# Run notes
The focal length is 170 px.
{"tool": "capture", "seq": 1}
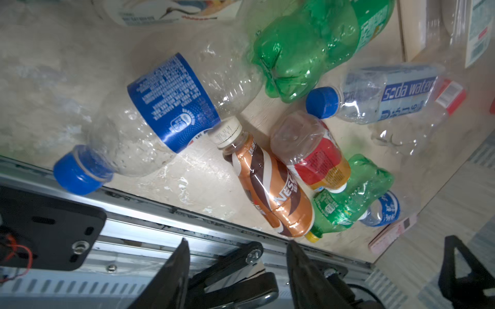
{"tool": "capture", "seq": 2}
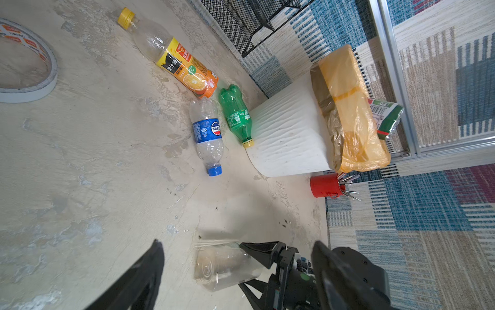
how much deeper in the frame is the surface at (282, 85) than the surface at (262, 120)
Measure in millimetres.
It's 206 millimetres farther away.

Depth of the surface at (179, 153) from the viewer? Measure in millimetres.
355 millimetres, roughly.

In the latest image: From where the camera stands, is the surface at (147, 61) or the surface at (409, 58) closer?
The closer one is the surface at (147, 61).

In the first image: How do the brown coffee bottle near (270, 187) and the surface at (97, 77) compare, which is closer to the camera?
The surface at (97, 77), I think.

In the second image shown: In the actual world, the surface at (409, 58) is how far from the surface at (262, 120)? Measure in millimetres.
~481 millimetres

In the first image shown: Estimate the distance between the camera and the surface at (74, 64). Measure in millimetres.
128 millimetres.

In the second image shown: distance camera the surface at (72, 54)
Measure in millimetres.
The surface at (72, 54) sits about 266 millimetres away.

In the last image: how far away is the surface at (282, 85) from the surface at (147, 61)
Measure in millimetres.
~484 millimetres

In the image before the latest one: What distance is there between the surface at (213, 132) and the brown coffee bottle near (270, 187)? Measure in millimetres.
Close to 77 millimetres.

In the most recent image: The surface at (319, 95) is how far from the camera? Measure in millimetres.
It's about 350 millimetres away.

